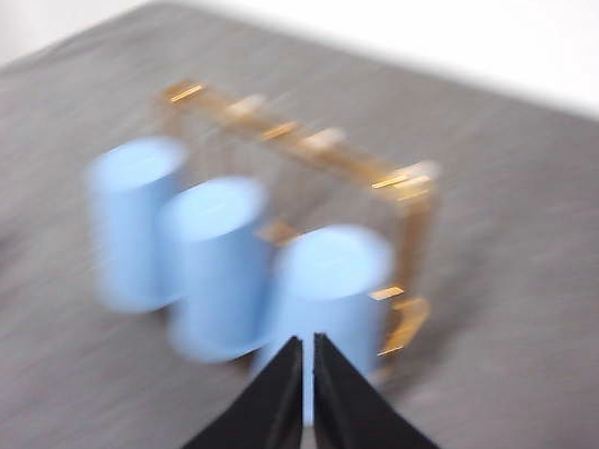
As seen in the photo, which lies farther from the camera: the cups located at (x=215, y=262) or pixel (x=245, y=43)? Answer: Pixel (x=245, y=43).
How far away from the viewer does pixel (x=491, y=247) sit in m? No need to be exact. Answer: 0.49 m.
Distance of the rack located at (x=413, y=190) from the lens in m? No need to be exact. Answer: It's roughly 0.30 m from the lens.
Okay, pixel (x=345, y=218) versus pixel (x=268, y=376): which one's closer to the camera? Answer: The closer one is pixel (x=268, y=376).
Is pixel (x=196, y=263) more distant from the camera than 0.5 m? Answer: No
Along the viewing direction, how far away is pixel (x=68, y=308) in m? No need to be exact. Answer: The depth is 0.45 m.
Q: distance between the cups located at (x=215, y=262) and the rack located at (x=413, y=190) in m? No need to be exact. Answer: Roughly 0.13 m in a straight line.
